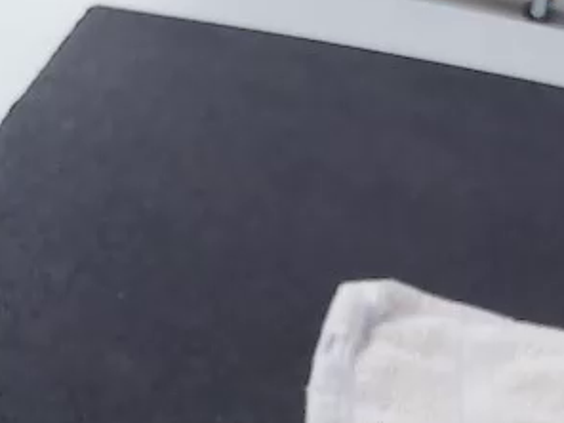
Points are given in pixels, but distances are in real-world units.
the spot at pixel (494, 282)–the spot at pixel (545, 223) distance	3.6 in
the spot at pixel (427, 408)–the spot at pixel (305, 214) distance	6.8 in
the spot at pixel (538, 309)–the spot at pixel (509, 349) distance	1.9 in
